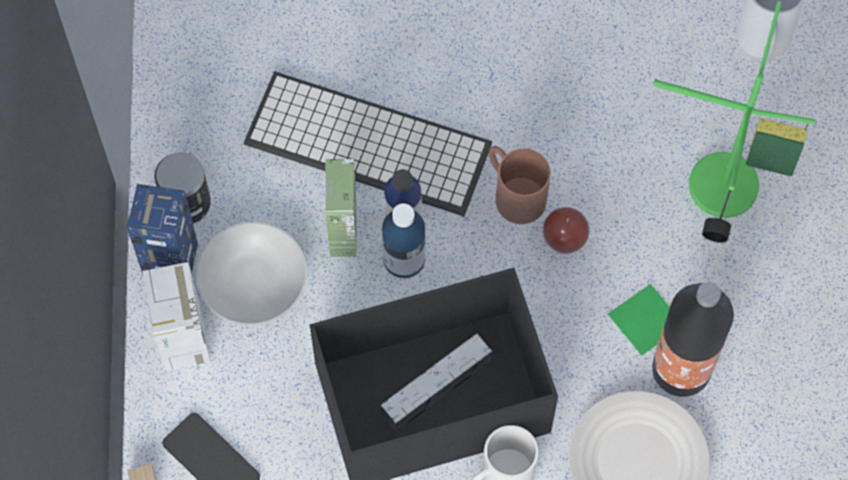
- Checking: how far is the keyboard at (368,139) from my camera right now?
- 10.3 feet
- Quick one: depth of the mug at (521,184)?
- 10.3 feet
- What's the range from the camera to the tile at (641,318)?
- 10.0 feet
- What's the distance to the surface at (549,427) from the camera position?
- 9.7 feet
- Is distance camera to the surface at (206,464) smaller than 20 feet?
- yep
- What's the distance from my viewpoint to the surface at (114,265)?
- 12.7 feet
